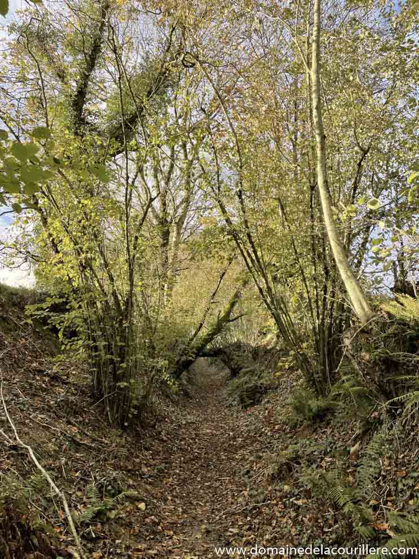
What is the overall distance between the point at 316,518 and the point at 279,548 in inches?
17.6

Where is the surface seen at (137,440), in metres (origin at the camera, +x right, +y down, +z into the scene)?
(-1.25, 2.79, 5.86)

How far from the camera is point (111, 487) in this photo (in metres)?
4.02

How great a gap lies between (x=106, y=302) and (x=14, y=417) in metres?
2.08

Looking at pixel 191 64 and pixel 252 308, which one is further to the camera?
pixel 252 308

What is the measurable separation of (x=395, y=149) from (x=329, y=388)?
12.9ft

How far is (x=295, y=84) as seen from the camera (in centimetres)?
622

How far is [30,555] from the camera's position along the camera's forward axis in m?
2.35

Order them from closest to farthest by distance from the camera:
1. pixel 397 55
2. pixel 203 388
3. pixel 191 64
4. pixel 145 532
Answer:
pixel 145 532
pixel 397 55
pixel 191 64
pixel 203 388

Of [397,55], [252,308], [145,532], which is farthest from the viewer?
[252,308]

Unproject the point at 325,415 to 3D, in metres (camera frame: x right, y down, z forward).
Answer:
(1.74, 2.04, 5.08)

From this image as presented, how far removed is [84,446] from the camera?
454cm

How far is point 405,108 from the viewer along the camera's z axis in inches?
197

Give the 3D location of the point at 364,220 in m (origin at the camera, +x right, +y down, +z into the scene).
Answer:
(1.27, -0.48, 2.77)

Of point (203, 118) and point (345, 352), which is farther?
point (203, 118)

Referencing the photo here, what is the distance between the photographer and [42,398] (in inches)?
197

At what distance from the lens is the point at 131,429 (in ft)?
19.6

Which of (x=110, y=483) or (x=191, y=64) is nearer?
(x=110, y=483)

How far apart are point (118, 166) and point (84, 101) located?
565cm

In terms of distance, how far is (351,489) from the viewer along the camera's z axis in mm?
3094

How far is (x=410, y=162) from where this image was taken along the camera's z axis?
199 inches

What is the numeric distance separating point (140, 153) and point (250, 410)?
6.79 m

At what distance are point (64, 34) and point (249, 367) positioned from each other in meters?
11.1
